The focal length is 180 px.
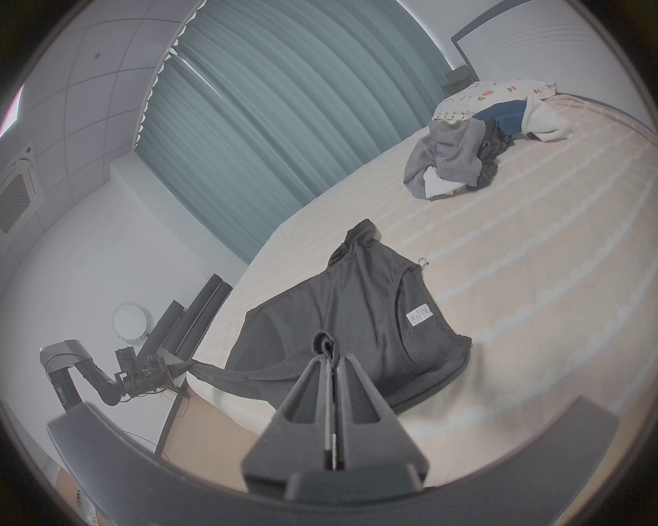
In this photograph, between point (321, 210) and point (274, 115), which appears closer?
point (321, 210)

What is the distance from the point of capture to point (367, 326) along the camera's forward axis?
261 mm

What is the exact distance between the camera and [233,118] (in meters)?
1.277

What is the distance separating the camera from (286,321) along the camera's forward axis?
16.47 inches

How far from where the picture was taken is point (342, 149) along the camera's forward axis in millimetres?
1386

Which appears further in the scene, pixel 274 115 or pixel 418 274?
pixel 274 115

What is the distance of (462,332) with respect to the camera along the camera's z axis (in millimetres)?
171

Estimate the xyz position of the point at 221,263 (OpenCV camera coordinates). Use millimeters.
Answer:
(-1561, 12, 2358)

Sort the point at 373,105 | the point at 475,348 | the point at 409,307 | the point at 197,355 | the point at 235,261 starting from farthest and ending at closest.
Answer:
the point at 235,261, the point at 373,105, the point at 197,355, the point at 409,307, the point at 475,348

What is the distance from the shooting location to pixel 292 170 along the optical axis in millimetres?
1589

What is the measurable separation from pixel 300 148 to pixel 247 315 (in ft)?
4.881

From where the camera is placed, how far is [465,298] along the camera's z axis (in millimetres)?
194

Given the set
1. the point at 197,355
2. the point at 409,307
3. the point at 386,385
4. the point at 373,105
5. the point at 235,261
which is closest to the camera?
the point at 386,385

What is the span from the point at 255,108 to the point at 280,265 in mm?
1526

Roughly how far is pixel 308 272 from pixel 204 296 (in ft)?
7.223

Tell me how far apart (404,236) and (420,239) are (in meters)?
0.043

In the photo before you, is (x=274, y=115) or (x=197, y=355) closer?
(x=197, y=355)

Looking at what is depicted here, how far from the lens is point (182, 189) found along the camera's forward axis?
1.887m

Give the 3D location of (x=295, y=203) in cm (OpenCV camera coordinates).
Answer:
(-35.6, -63.9, 183.9)

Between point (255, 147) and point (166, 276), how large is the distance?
1.874 metres

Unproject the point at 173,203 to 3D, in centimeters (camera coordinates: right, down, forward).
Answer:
(-221.4, -84.8, 195.3)

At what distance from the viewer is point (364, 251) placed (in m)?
0.385

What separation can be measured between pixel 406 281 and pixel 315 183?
1619mm
